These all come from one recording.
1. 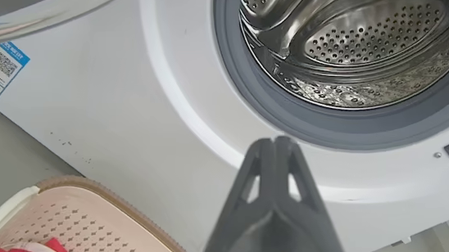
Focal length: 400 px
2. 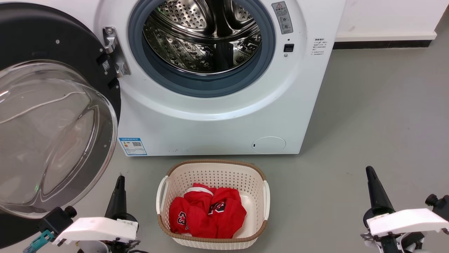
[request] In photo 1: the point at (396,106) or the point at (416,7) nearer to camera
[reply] The point at (396,106)
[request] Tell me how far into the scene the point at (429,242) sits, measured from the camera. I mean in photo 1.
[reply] 1.680 m
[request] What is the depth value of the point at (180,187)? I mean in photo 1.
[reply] 0.610 m
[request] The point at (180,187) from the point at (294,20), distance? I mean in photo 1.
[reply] 0.447 m
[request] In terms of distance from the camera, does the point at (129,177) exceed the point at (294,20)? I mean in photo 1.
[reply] No
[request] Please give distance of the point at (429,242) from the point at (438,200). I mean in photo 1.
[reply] 1.380 m
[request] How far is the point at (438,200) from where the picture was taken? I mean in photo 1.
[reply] 0.516 m
